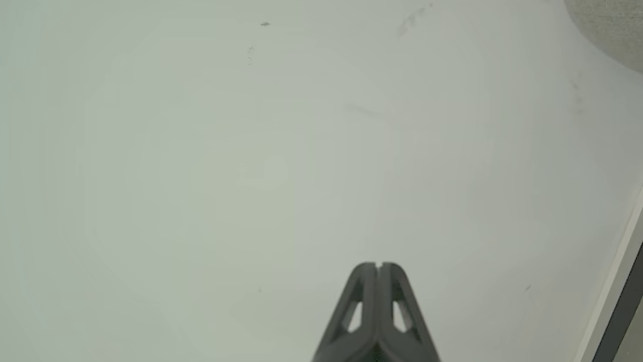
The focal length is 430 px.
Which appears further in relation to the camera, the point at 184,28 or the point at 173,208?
the point at 173,208

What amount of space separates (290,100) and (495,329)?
0.484 m

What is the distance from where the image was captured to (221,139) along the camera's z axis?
0.580 m

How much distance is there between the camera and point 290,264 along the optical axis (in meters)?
0.638

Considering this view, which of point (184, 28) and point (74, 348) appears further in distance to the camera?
point (74, 348)

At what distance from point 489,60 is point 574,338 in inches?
19.50

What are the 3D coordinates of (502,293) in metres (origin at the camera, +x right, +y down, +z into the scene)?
(0.287, 0.177, 0.636)

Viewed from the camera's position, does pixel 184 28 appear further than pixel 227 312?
No

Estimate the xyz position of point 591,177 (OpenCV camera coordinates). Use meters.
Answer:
(0.380, -0.010, 0.566)

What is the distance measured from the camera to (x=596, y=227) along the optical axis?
58.9 cm

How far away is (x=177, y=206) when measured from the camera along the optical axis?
0.613 meters

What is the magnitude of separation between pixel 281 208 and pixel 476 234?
284mm

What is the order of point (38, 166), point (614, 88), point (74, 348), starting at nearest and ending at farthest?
point (614, 88) → point (38, 166) → point (74, 348)

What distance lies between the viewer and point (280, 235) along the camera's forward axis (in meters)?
0.622

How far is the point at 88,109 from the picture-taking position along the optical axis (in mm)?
574

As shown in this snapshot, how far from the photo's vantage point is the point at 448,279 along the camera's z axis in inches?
24.90

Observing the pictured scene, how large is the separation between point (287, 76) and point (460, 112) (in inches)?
8.66

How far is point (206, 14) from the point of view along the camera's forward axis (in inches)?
20.98

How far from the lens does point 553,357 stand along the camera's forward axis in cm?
67.4

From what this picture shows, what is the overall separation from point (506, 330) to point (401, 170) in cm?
34.2

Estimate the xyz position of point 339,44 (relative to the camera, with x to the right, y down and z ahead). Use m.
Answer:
(0.022, -0.159, 0.536)

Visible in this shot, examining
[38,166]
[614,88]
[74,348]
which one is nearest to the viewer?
[614,88]
